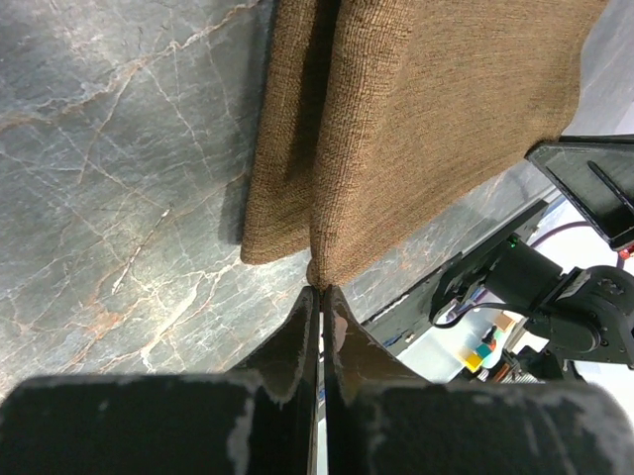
Input: Quick one: depth of pixel (153, 213)?
a) 129 mm
b) 207 mm
Output: a)
Input: Camera-to-pixel (82, 204) range?
a) 52 mm
b) 112 mm
Output: b)
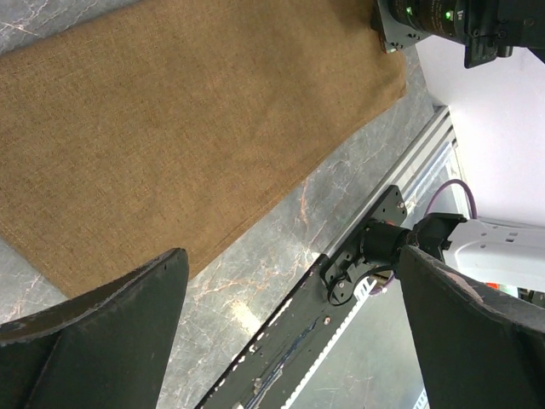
Input: Quick one: depth of pixel (504, 25)?
a) 47 mm
b) 237 mm
c) 80 mm
d) 138 mm
Output: b)
Input: Camera-to-pixel (375, 98) range?
a) 526 mm
b) 264 mm
Output: a)
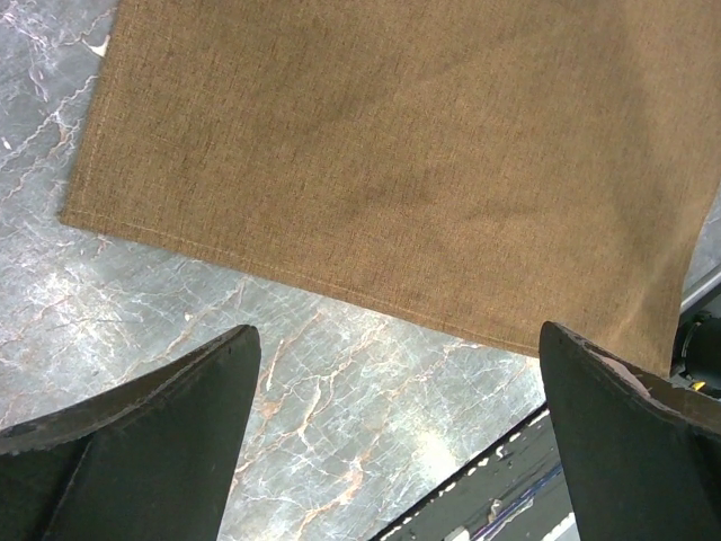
Input: Quick one: depth of pixel (103, 339)?
a) 533 mm
b) 270 mm
Output: b)
Input: Camera-to-pixel (16, 355) range?
a) 151 mm
b) 258 mm
Output: b)
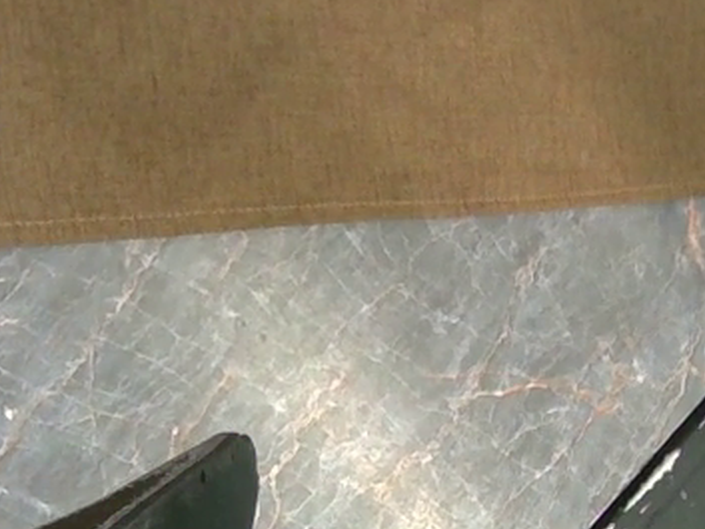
Input: Quick one: depth of pixel (490, 468)?
a) 192 mm
b) 391 mm
Output: b)
Input: Camera-to-pixel (606, 352) range?
a) 282 mm
b) 418 mm
c) 920 mm
d) 620 mm
Output: b)
